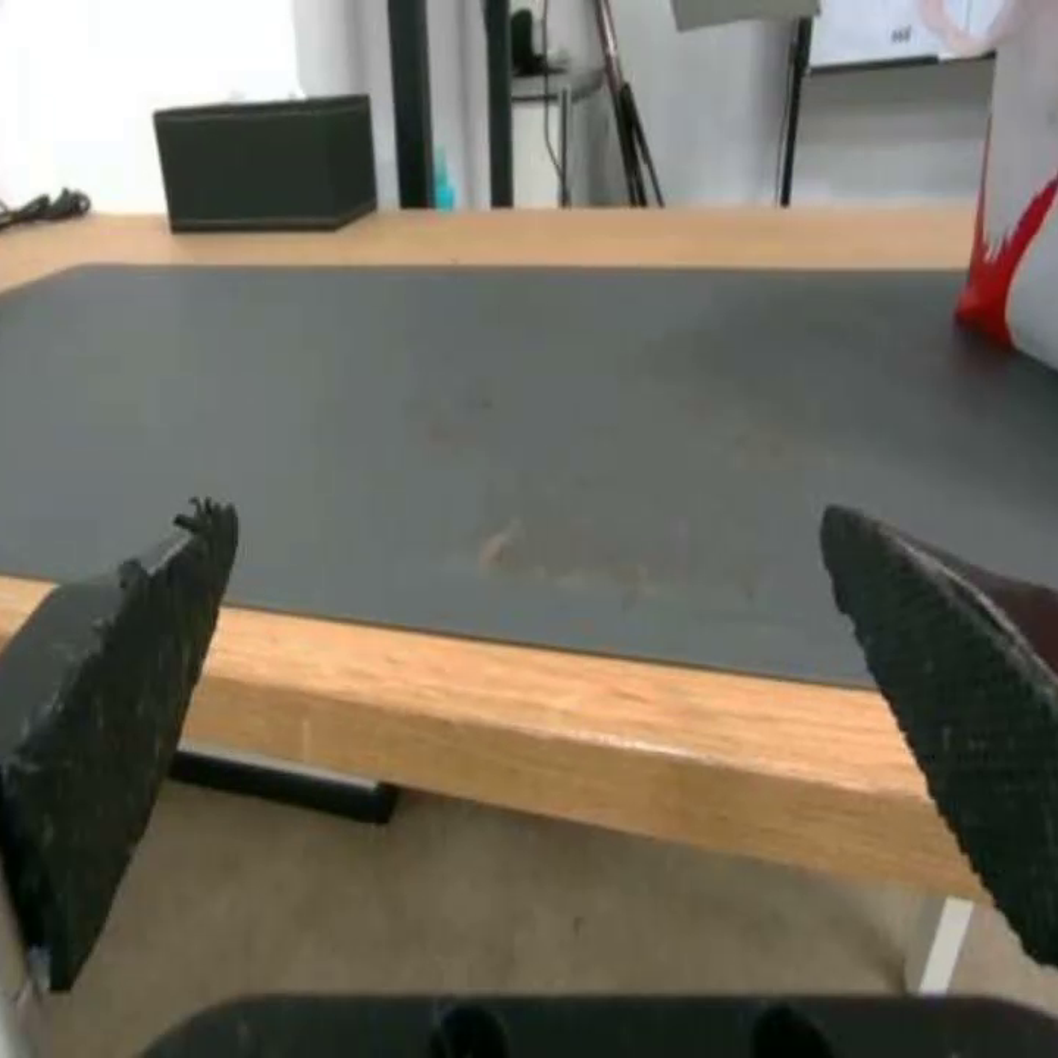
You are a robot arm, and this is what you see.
How long is the black tissue box at (249, 166) from one end to the other (centimetres)?
The estimate for the length of the black tissue box at (249, 166) is 22.3 cm.
